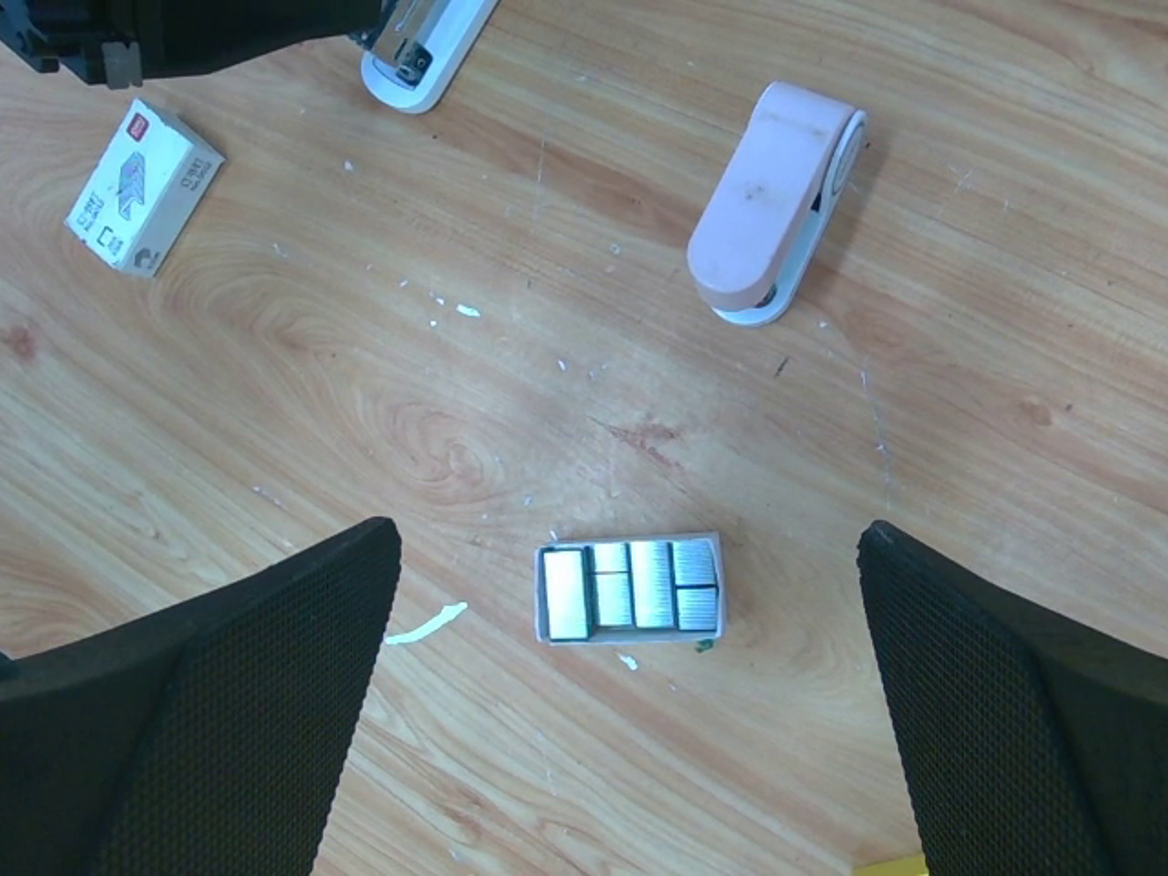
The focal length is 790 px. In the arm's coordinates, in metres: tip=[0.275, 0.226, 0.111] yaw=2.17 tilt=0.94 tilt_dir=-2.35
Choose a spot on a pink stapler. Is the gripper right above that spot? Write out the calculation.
Pink stapler: at (763, 223)
Going straight down, the gripper lands at: (717, 510)
Gap right in the image: about 0.019 m
Gap up in the image: about 0.074 m
Image right, in the arm's axes = (cos(yaw), sin(yaw)) = (cos(2.17), sin(2.17)) = (-0.564, 0.826)
Image up, in the arm's axes = (-sin(yaw), cos(yaw)) = (-0.826, -0.564)
Move = gap right * image right + gap up * image up = 0.019 * (-0.564, 0.826) + 0.074 * (-0.826, -0.564) = (-0.072, -0.026) m
Target = tip + move = (0.275, 0.226) + (-0.072, -0.026) = (0.203, 0.200) m
Length of the move = sqrt((-0.072)^2 + (-0.026)^2) = 0.077 m
Lined up (within 0.02 m)? 0.077 >= 0.02, so no
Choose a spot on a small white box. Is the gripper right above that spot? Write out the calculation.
Small white box: at (156, 168)
Going straight down, the gripper lands at: (717, 510)
Gap right in the image: about -0.196 m
Gap up in the image: about 0.117 m
Image right, in the arm's axes = (cos(yaw), sin(yaw)) = (cos(2.17), sin(2.17)) = (-0.564, 0.826)
Image up, in the arm's axes = (-sin(yaw), cos(yaw)) = (-0.826, -0.564)
Move = gap right * image right + gap up * image up = -0.196 * (-0.564, 0.826) + 0.117 * (-0.826, -0.564) = (0.014, -0.228) m
Target = tip + move = (0.275, 0.226) + (0.014, -0.228) = (0.289, -0.002) m
Length of the move = sqrt(0.014^2 + (-0.228)^2) = 0.228 m
Lined up (within 0.02 m)? 0.228 >= 0.02, so no
